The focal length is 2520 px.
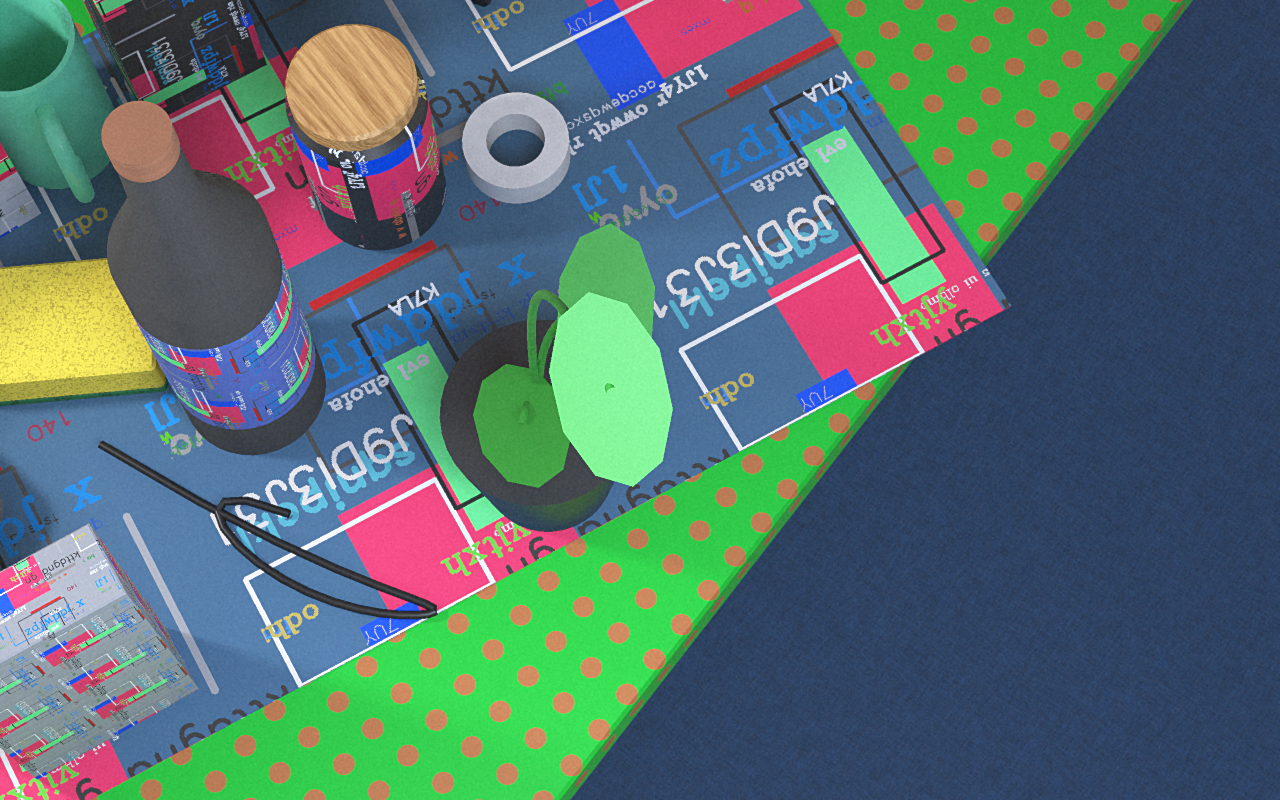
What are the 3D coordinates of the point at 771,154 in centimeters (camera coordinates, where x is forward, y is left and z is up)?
(138.0, -7.2, 13.5)

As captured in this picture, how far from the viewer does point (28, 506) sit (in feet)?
4.323

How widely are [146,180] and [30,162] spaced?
312 millimetres

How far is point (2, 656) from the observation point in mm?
1108

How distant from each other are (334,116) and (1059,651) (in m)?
1.094

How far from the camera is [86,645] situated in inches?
45.08

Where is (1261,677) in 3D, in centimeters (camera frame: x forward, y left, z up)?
(213.4, -52.7, -23.5)

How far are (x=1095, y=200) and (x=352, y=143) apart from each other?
1190 mm

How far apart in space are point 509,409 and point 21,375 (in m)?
0.290

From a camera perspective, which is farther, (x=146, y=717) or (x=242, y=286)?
(x=146, y=717)

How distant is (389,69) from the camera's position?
1.253 metres

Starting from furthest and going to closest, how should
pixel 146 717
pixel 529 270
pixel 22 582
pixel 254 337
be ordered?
1. pixel 529 270
2. pixel 146 717
3. pixel 254 337
4. pixel 22 582

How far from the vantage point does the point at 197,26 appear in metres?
1.336

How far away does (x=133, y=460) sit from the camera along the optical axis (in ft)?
4.333

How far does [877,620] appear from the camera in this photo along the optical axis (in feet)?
7.083

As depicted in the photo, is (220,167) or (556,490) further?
(220,167)

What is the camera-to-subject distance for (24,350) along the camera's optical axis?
131.2cm
